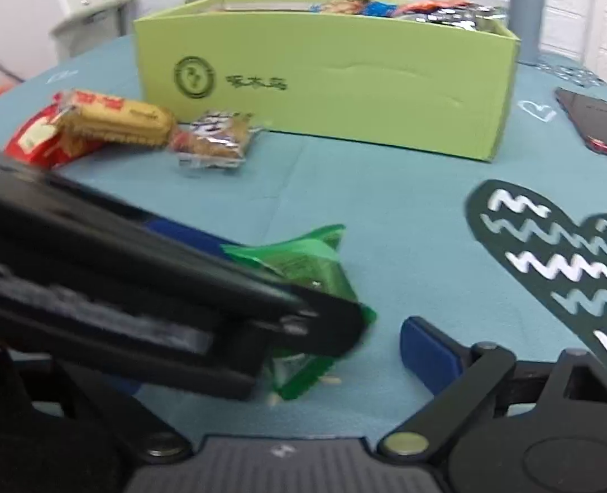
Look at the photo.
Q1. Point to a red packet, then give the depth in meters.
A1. column 36, row 138, 0.25 m

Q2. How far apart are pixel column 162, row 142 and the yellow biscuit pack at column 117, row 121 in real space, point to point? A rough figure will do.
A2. Just about 0.04 m.

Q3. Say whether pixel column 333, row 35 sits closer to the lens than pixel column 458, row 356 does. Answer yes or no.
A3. no

